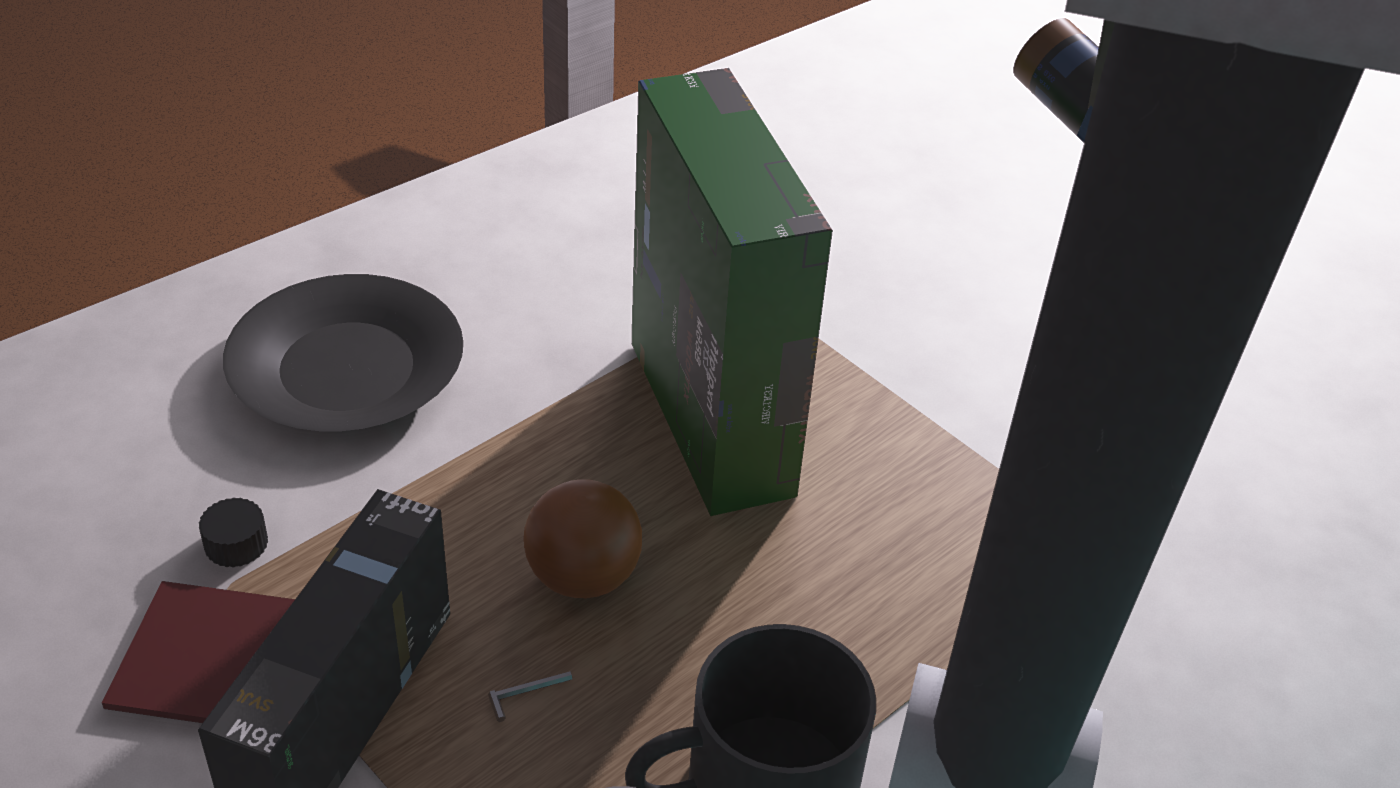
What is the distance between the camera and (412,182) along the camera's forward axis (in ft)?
3.935

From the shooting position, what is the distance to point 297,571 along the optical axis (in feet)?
3.021

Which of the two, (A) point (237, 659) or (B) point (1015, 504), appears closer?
(B) point (1015, 504)

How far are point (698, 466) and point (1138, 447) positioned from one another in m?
0.535

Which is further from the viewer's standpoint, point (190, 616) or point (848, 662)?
point (190, 616)

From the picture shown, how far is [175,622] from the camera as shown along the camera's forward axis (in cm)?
88.3

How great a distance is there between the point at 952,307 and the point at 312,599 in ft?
1.705

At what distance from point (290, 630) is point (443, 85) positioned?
207.8cm

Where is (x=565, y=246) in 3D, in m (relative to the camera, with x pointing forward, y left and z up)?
(1.153, 0.096, 0.106)

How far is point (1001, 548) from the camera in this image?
52.7 centimetres

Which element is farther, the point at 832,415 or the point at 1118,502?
the point at 832,415

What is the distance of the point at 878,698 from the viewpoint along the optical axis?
0.876 meters

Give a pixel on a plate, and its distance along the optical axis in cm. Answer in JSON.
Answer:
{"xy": [343, 352], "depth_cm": 105.4}

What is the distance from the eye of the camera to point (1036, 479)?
485mm

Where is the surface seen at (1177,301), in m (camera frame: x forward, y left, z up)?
(0.402, -0.119, 0.023)

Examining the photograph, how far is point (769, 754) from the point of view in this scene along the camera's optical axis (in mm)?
842

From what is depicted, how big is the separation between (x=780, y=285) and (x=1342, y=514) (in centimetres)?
40.4

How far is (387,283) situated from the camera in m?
1.086

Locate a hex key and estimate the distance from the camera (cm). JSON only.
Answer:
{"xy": [523, 689], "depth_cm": 86.4}
